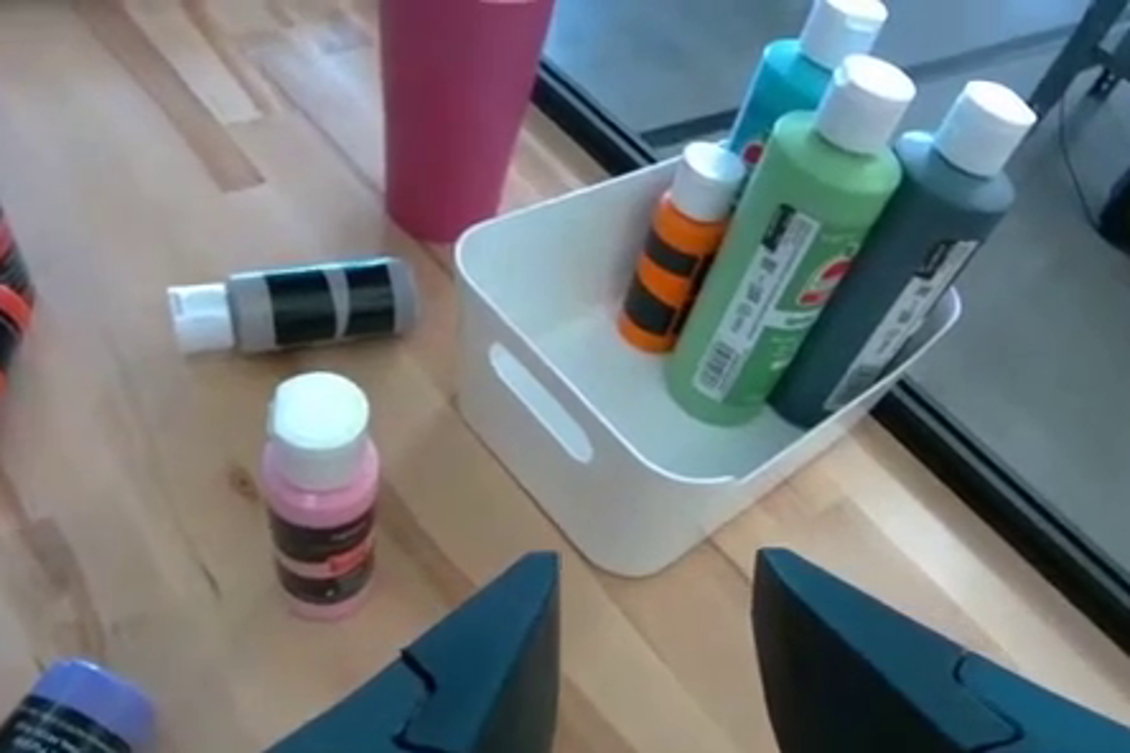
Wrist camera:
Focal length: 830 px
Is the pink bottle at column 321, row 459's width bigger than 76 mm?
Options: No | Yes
No

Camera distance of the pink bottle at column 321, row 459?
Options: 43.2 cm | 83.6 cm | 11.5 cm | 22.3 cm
22.3 cm

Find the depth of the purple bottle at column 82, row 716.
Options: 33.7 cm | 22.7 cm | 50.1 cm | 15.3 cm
22.7 cm

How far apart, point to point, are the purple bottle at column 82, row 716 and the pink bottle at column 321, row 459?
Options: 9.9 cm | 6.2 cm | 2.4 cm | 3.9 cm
9.9 cm

